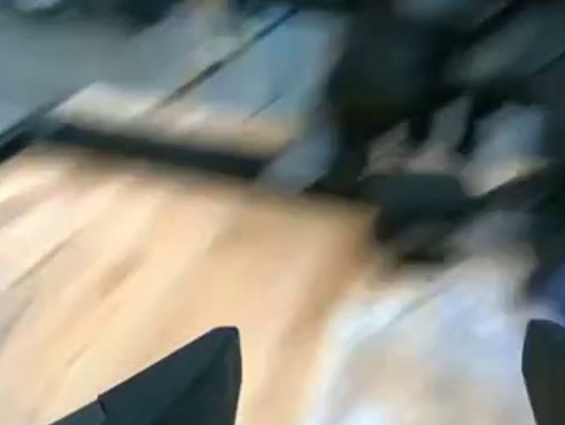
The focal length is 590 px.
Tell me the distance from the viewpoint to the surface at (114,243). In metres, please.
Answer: around 0.541 metres
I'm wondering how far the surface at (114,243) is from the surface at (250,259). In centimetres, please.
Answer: around 12.4 centimetres
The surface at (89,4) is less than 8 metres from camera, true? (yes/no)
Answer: yes
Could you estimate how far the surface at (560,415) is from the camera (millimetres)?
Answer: around 86 millimetres
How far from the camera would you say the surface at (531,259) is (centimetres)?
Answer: around 20.0 centimetres
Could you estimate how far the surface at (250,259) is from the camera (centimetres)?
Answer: around 52.7 centimetres
